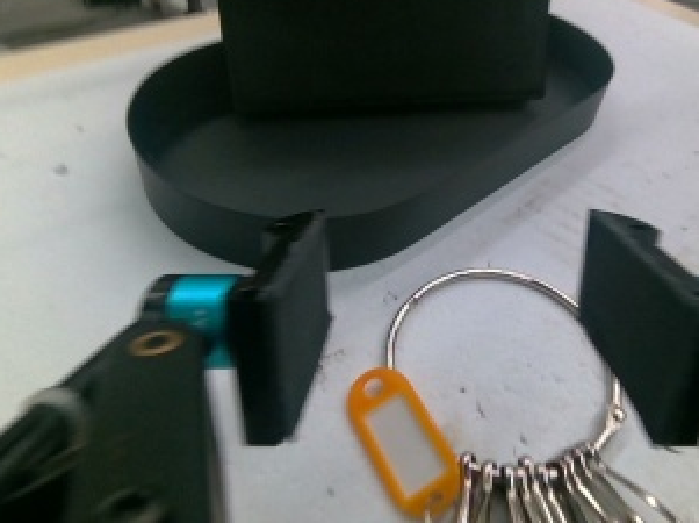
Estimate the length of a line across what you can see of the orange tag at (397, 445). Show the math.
Physical size: about 2.2 cm
Endpoints: (372, 459), (435, 424)
Size in the image = sqrt((435 - 372)^2 + (459 - 424)^2) = 72 px
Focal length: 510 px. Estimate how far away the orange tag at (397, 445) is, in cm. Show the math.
Depth = focal length * physical size / size in the image = 510 * 2.2 / 72 = 15.6 cm
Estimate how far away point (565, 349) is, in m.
0.194
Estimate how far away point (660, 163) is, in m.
0.296
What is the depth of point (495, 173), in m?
0.243
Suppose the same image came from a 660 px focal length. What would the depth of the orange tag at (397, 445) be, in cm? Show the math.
Depth = focal length * physical size / size in the image = 660 * 2.2 / 72 = 20.2 cm
